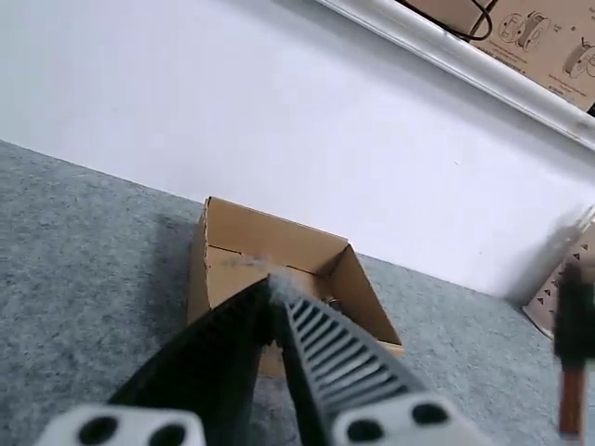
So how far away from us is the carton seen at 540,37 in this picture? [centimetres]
57.0 cm
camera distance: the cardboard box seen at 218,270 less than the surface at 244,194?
yes
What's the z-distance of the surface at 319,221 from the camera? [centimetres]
52.8 cm
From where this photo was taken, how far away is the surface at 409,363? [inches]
14.8 in
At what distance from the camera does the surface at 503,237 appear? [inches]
23.9 in
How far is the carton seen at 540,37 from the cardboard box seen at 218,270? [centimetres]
53.5 cm
